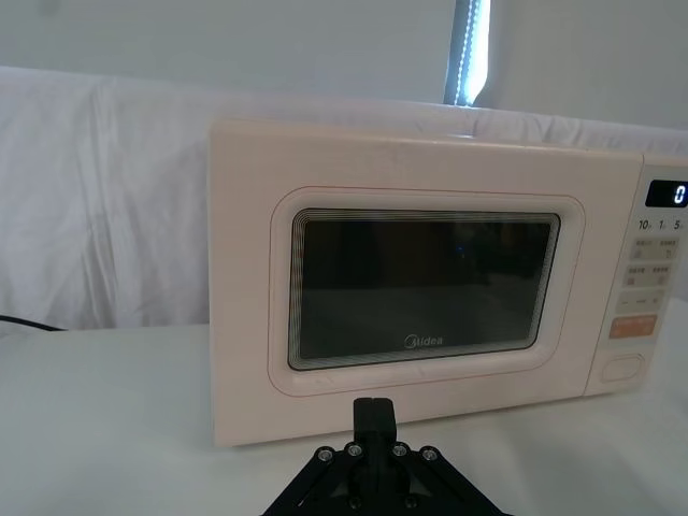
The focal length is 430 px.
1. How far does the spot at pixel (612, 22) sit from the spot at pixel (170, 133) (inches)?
35.8 in
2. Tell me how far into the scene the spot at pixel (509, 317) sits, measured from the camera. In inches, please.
14.4 in
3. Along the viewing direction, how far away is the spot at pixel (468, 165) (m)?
0.305 m
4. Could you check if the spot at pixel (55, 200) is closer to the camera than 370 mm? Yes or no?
No
